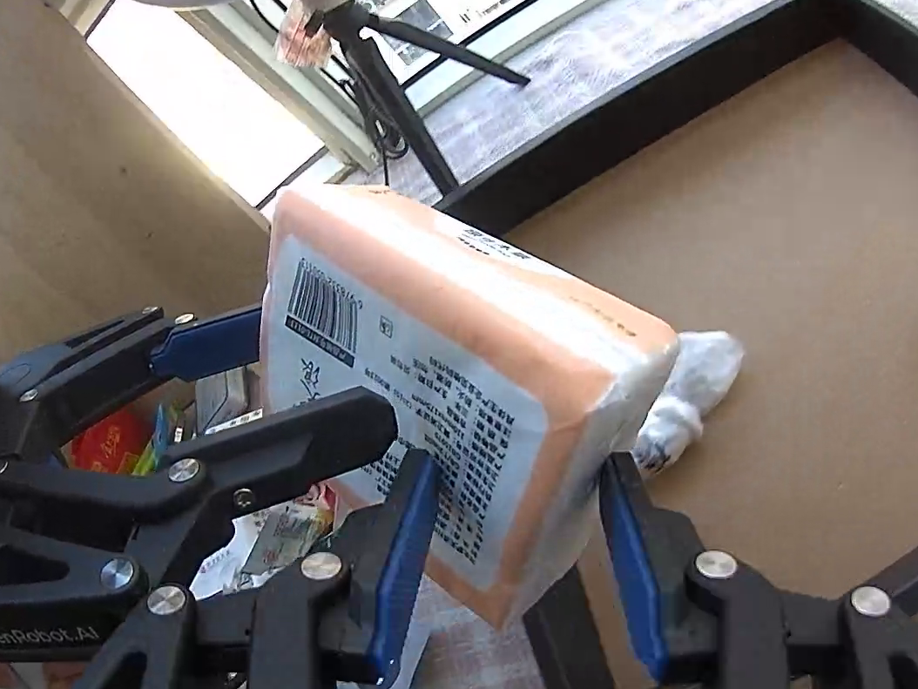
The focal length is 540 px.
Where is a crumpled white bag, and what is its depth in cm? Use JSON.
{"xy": [691, 389], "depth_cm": 23.3}
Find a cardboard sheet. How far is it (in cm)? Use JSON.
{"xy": [64, 198], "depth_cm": 32.1}
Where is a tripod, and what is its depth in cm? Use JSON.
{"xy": [377, 84], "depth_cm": 33.3}
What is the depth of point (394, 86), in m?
0.335
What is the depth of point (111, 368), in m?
0.132
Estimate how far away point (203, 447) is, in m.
0.093
